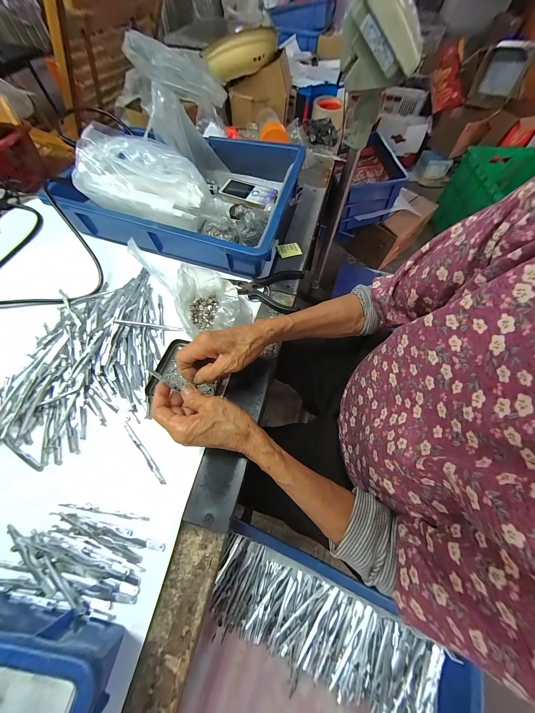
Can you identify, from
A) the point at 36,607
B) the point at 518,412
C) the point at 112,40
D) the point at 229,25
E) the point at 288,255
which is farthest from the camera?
the point at 229,25

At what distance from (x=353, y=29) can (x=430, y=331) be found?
0.622 m

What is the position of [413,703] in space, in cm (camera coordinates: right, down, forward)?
(18.8, 44.5, 29.0)

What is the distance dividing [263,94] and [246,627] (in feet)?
3.834

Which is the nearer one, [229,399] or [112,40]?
[229,399]

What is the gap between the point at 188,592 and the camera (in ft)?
0.764

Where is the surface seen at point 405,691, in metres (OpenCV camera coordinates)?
(0.175, 0.425, 0.287)

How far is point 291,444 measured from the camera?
42.0 cm

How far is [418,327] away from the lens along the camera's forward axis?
0.752ft

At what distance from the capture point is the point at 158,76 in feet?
2.116

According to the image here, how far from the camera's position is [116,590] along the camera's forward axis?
229 millimetres

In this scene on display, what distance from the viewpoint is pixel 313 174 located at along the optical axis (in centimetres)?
59.7

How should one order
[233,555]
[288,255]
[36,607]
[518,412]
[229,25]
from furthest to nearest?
[229,25] → [288,255] → [233,555] → [36,607] → [518,412]

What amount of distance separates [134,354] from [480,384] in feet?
1.332

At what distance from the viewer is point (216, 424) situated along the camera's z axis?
0.742 feet

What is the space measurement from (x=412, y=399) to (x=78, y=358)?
445mm

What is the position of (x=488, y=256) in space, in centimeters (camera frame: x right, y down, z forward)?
(18.7, -8.4, 19.1)

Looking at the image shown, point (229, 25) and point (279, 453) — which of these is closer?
point (279, 453)

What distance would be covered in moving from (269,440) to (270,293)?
0.266 m

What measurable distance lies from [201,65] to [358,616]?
4.112 feet

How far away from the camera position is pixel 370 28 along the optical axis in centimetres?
39.7

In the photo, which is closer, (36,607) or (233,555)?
(36,607)

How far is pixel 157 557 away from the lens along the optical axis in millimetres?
241
